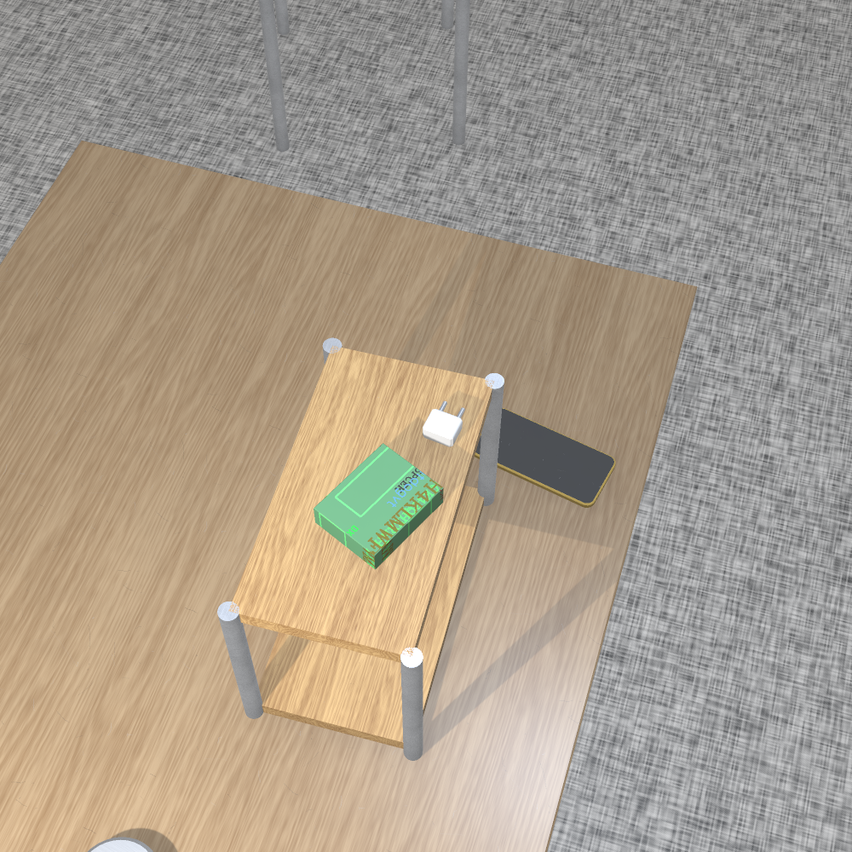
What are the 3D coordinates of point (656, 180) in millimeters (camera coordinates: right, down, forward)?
(488, -521, 2847)

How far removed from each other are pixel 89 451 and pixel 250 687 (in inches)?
15.84

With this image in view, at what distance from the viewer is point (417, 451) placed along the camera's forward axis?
1300 mm

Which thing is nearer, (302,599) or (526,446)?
(302,599)

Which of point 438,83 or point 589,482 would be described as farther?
point 438,83

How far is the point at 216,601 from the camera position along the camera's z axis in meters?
1.46

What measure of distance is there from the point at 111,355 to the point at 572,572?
624 millimetres

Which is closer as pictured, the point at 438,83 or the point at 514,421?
the point at 514,421

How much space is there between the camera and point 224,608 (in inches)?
47.41

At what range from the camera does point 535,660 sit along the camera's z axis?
4.668ft

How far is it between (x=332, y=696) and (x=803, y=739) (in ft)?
3.49

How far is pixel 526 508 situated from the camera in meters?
1.53

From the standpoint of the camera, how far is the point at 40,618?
144.9cm

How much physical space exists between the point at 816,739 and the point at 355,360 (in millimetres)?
1196

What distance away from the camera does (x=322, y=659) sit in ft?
4.61

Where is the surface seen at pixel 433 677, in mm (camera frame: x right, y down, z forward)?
(8, 262, 1401)

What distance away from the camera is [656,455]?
2.46 m
